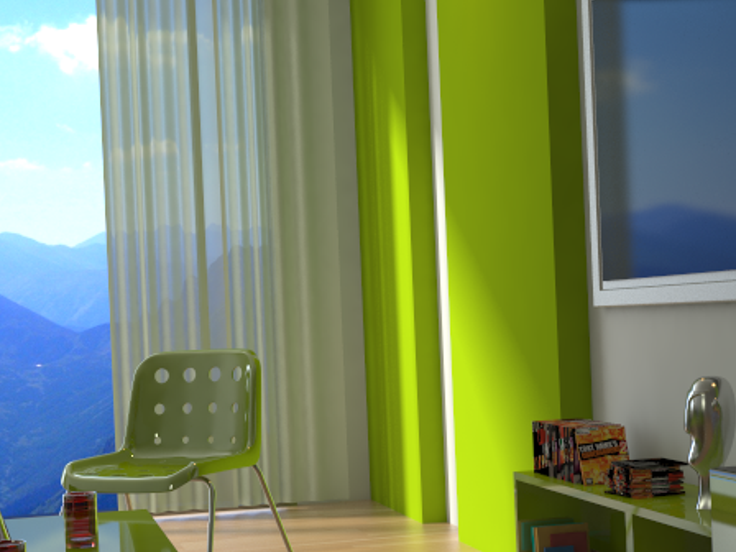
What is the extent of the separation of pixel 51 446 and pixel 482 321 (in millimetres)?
8131

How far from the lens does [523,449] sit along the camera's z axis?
4601mm

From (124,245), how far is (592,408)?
2706mm

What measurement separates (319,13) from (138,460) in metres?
2.72

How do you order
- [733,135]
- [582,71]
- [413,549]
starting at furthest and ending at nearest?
[413,549]
[582,71]
[733,135]

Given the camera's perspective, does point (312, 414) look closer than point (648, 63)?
No

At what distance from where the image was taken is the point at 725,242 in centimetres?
339

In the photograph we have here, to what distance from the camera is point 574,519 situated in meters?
4.16

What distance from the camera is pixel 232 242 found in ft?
21.2

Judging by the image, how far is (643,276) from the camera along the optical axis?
3839mm

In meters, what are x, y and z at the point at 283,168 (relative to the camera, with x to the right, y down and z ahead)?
(-0.37, -0.48, 6.51)

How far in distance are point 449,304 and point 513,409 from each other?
0.76 m

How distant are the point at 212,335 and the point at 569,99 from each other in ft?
8.48

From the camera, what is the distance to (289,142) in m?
6.55

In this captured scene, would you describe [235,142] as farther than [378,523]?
Yes

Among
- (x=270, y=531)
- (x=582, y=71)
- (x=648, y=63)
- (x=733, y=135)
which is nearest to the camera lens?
(x=733, y=135)

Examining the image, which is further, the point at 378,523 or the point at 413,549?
the point at 378,523

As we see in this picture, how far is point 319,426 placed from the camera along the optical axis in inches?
256

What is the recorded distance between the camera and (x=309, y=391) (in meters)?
6.49

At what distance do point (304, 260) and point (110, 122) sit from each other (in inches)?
40.4

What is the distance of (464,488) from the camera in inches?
206

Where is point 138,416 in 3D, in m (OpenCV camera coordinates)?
(-0.72, 0.44, 4.60)

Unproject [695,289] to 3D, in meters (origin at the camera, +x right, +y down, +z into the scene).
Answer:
(0.80, 0.03, 3.54)
